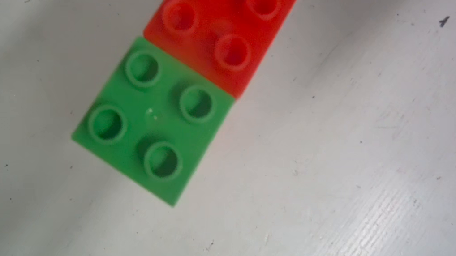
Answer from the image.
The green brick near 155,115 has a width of 3.0 centimetres.
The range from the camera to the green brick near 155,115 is 7.7 centimetres.
